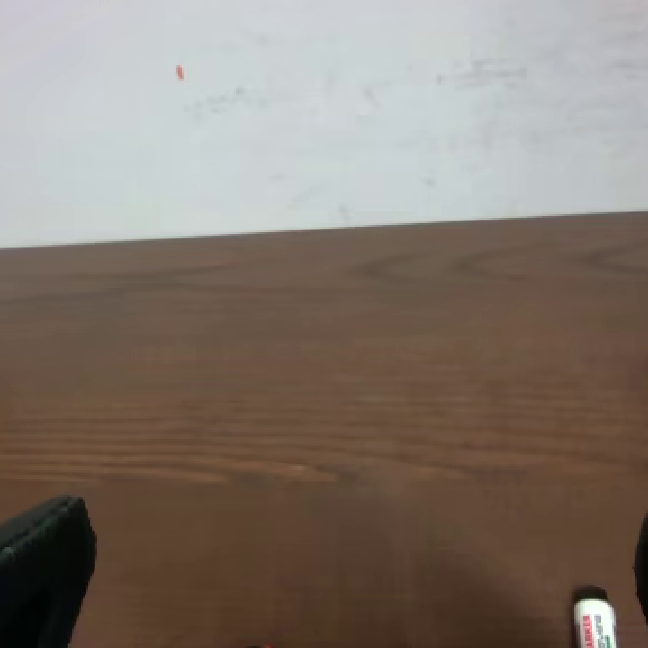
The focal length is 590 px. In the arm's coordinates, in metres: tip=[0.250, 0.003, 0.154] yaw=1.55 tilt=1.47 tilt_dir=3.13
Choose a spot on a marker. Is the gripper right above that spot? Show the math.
Marker: at (593, 605)
Spot straight below the gripper: below the image
Gap right in the image ≈ 0.083 m
Gap up in the image ≈ 0.080 m
Image right, in the arm's axes = (cos(yaw), sin(yaw)) = (cos(1.55), sin(1.55)) = (0.021, 1.000)
Image up, in the arm's axes = (-sin(yaw), cos(yaw)) = (-1.000, 0.021)
Move = gap right × image right + gap up × image up = 0.083 × (0.021, 1.000) + 0.080 × (-1.000, 0.021) = (-0.078, 0.085) m
Goal = tip + move = (0.250, 0.003) + (-0.078, 0.085) = (0.172, 0.088) m
Length of the move = √((-0.078)² + 0.085²) = 0.115 m
Lined up (within 0.02 m)? 0.115 ≥ 0.02, so no
